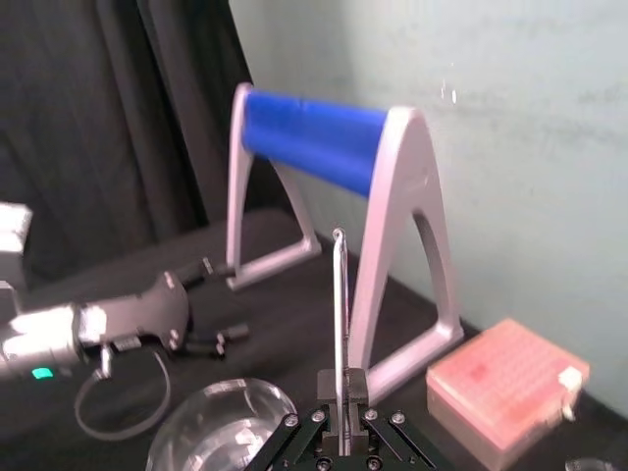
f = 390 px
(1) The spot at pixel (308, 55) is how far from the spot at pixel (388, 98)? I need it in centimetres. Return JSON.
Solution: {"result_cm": 30.7}
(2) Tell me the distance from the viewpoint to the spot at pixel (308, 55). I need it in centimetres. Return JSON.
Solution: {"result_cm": 99.3}
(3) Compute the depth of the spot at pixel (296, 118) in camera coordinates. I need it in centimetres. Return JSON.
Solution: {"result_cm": 39.6}
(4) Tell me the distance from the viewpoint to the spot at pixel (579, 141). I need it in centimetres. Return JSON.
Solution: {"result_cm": 53.3}
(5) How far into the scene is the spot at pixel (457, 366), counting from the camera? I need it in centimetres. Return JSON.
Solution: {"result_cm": 34.9}
